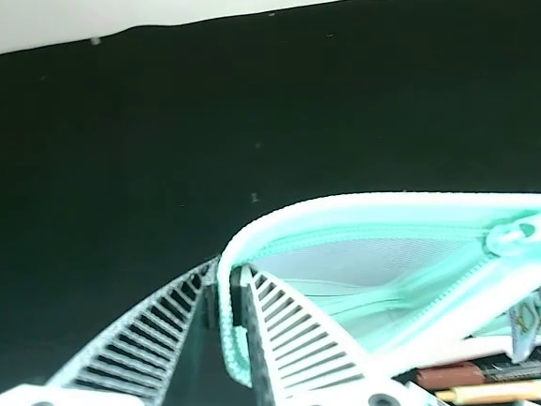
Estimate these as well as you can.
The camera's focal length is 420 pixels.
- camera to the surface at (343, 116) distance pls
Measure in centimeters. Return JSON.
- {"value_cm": 32.5}
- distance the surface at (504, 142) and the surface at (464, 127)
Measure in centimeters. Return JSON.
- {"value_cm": 3.0}
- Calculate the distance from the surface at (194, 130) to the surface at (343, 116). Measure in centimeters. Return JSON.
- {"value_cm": 11.4}
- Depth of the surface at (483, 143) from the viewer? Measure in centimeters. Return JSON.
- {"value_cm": 31.9}
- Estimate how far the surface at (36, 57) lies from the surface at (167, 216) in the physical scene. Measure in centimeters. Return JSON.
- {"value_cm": 17.0}
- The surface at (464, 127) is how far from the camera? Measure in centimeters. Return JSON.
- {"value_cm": 32.3}
